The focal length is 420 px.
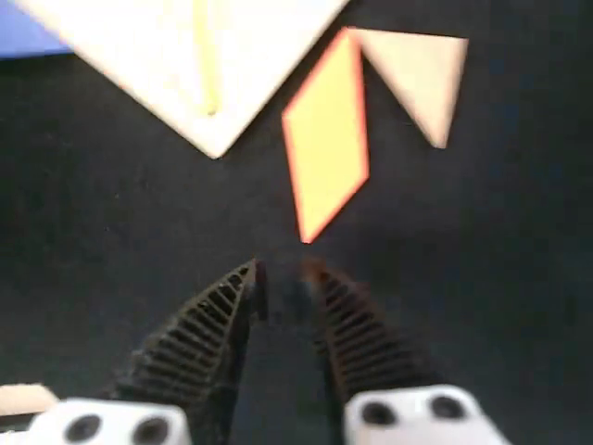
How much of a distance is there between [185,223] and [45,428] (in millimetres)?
99

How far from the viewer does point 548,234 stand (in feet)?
0.553

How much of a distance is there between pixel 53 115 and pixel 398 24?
122 millimetres

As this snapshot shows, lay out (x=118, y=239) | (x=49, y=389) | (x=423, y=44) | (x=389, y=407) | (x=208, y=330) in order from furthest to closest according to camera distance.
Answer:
(x=49, y=389)
(x=118, y=239)
(x=423, y=44)
(x=208, y=330)
(x=389, y=407)

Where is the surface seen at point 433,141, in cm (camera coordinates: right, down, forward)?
(5.2, -2.7, 15.3)

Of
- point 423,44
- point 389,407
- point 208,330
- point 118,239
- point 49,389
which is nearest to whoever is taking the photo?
point 389,407

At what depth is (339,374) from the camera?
86 millimetres

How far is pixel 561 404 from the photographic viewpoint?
20.5cm

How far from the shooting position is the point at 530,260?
17.3 cm

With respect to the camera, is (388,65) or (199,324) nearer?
(199,324)

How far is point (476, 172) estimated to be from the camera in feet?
0.520

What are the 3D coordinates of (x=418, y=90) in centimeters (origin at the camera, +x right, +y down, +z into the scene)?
(4.4, -4.3, 14.5)

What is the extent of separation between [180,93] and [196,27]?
2.2 centimetres

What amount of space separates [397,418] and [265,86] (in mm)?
107

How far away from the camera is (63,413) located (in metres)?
0.075

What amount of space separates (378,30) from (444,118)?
38mm

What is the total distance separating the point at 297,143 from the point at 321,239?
0.041m

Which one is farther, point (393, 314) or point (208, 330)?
point (393, 314)

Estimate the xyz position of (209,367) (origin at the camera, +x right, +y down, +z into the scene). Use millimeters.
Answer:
(-17, 32, 89)

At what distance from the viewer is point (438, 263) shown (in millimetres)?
173

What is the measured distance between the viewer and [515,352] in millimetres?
191

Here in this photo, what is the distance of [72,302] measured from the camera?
0.178m

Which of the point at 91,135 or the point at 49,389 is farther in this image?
the point at 49,389
